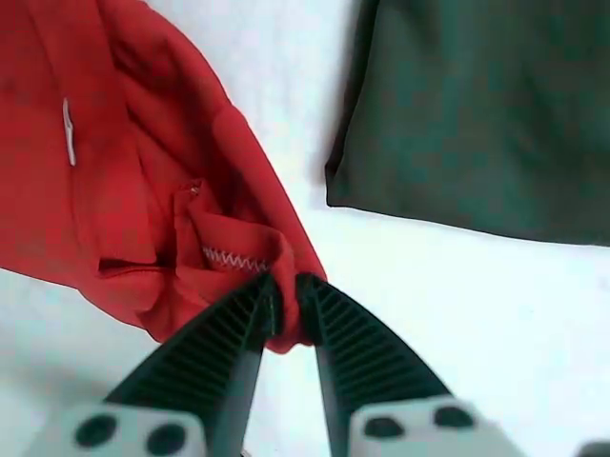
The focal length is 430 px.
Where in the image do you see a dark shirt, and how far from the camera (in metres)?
(477, 114), 0.172 metres

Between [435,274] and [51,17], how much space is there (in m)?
0.198

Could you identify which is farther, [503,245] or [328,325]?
[503,245]

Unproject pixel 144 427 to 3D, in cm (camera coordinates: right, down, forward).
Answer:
(-2.8, 3.3, 7.1)

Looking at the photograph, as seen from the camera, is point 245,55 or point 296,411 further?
point 296,411

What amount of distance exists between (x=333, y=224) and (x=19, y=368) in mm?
202

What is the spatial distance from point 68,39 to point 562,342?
27.1 cm

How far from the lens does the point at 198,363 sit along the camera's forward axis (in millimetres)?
94

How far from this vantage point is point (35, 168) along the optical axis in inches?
7.25

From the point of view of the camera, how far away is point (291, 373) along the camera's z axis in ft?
0.806

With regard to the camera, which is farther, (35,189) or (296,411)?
(296,411)

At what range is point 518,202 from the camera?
184 mm

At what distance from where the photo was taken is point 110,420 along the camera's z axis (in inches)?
2.89

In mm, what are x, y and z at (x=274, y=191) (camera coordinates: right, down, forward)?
(-15, -14, 162)

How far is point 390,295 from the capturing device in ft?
0.729

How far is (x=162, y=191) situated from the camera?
188 mm

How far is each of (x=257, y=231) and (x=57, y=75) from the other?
10.1 centimetres

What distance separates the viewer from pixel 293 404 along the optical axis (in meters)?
0.255
